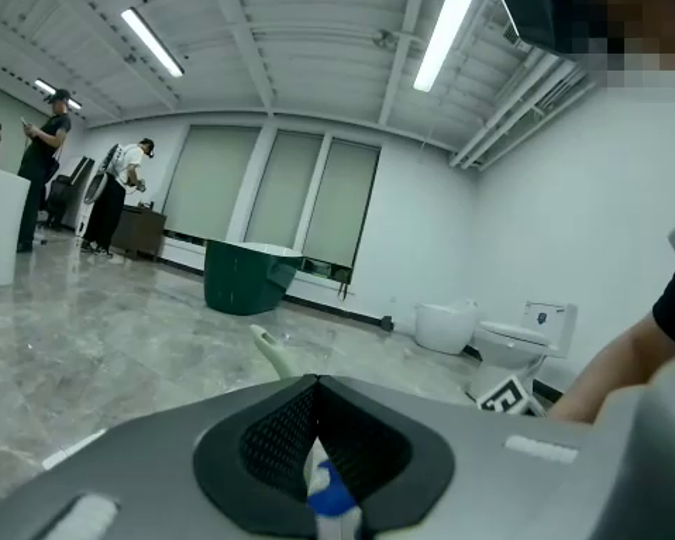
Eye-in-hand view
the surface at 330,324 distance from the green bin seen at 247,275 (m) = 1.01
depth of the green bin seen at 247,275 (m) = 1.44
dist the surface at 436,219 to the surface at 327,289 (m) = 1.80
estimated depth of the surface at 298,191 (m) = 2.95
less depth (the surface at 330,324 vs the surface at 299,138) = surface at 330,324
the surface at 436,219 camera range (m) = 2.84
